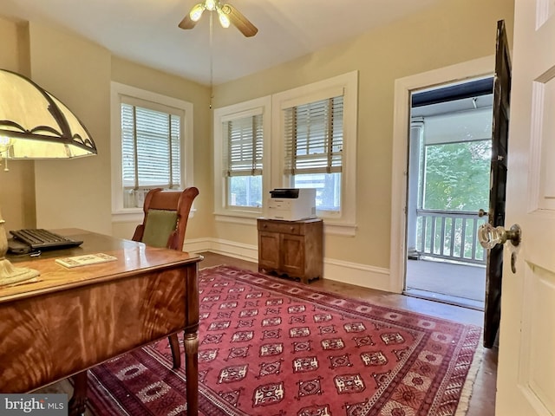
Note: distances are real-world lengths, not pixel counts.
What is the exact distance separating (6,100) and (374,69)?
3155 mm

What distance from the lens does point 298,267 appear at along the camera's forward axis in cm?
337

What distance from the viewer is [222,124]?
4.77 m

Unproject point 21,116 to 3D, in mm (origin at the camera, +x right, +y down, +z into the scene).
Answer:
(-657, -235, 764)

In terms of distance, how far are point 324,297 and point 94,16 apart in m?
3.51

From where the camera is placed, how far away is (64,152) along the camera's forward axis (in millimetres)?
1495

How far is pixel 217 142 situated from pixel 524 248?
4.53m

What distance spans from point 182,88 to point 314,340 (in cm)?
403

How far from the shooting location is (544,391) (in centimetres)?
68

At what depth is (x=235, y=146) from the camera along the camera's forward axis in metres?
4.66

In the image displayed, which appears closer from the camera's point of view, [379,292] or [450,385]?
[450,385]

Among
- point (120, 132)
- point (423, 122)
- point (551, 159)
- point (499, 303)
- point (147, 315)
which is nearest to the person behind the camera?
point (551, 159)

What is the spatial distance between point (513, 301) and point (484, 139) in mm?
4862

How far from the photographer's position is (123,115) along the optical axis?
392 centimetres

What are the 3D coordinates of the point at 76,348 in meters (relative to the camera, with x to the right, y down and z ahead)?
(-0.58, 0.40, 0.85)

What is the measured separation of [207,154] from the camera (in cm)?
492

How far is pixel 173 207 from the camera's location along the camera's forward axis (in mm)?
1895

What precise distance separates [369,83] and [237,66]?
187 cm

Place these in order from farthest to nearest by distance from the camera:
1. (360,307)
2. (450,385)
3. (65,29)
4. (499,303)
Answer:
(65,29) > (360,307) > (499,303) > (450,385)

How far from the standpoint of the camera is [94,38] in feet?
10.8

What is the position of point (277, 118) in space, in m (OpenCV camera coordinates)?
(-0.01, -1.21, 4.00)

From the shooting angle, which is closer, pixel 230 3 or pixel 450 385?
pixel 450 385

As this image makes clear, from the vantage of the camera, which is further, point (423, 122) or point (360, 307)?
point (423, 122)
